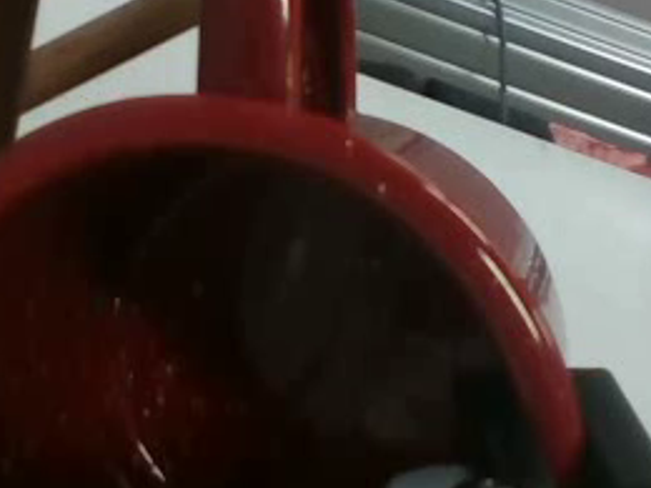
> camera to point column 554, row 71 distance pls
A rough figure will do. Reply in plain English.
It's roughly 922 millimetres from the lens.
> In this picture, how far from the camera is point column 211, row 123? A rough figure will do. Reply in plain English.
Maybe 179 millimetres.
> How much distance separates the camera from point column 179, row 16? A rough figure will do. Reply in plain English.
257 millimetres from the camera.
